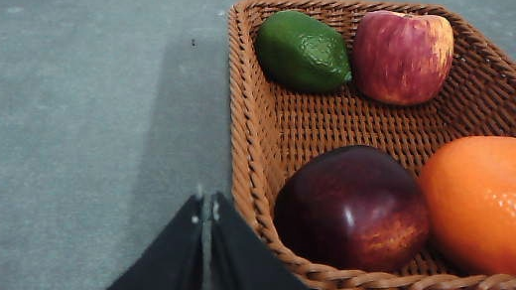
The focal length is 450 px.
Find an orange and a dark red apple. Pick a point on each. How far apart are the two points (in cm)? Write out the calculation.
Orange: at (474, 204), depth ≈ 20.4 cm
Dark red apple: at (352, 209), depth ≈ 19.4 cm
Offset across the image ≈ 5.8 cm
Depth offset = 20.4 − 19.4 = 1.0 cm
Distance = √(offset across the image² + depth offset²) = √(5.8² + 1.0²) = 5.9 cm
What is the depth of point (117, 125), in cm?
34.7
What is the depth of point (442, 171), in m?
0.222
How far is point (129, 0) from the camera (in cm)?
57.3
